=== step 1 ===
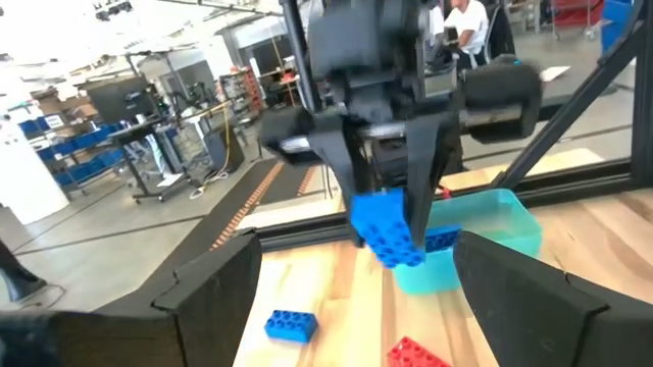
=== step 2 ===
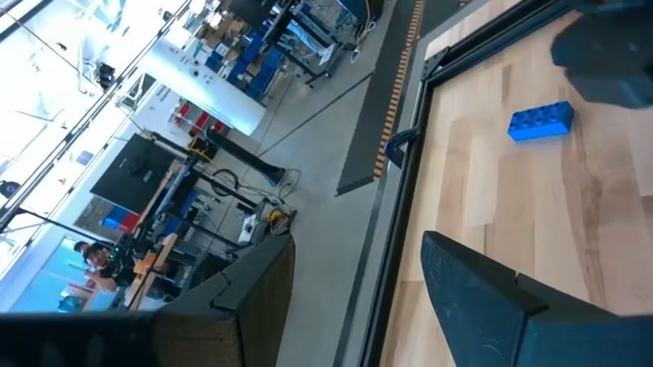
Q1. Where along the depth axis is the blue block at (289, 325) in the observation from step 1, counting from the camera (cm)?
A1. 42.3

